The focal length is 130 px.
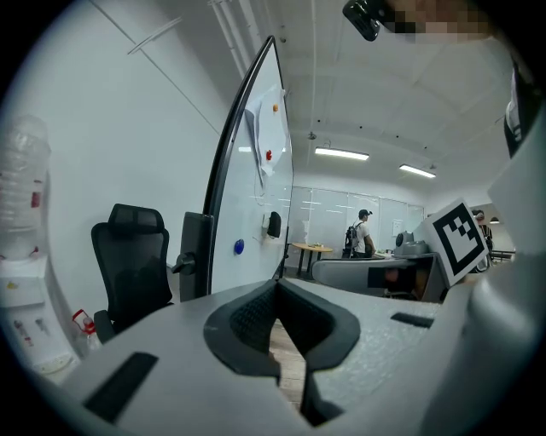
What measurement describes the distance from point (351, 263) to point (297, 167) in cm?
413.1

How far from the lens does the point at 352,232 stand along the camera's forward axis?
2.47 metres

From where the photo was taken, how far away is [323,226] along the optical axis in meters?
3.56

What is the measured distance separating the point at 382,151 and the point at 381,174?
2.883 feet

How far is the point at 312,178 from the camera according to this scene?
3757mm

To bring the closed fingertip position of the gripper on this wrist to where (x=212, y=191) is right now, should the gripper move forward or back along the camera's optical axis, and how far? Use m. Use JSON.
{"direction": "forward", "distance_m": 0.041}

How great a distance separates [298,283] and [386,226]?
4.73 m

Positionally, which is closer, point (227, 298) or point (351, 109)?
point (227, 298)

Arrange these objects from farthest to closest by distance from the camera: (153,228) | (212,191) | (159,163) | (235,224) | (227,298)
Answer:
(159,163)
(153,228)
(235,224)
(212,191)
(227,298)

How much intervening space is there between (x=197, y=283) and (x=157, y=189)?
107.6 cm

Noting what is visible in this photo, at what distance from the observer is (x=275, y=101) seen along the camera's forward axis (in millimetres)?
332

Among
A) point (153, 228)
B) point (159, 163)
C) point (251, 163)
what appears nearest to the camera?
point (251, 163)

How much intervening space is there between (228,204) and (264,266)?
37.2 centimetres

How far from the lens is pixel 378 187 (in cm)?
343.0

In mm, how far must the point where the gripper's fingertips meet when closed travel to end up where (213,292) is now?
126

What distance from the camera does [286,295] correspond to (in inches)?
3.55

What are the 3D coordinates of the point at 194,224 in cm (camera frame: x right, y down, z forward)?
(-8.6, 0.8, 12.9)

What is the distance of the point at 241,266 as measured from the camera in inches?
10.55

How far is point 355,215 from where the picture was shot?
136.50 inches

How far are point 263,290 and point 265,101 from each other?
0.38 metres

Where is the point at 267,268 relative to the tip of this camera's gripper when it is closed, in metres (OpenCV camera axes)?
(-0.036, 0.177, 0.440)

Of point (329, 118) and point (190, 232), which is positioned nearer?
point (190, 232)

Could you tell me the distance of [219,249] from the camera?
0.583 ft

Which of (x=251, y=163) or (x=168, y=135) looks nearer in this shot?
(x=251, y=163)

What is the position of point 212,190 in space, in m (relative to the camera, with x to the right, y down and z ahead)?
(-0.076, -0.034, 0.151)

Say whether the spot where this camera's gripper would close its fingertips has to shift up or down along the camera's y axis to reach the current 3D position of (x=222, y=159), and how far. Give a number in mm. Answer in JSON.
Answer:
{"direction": "up", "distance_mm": 130}

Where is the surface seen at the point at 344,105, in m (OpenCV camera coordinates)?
(1.529, -2.437, 2.058)
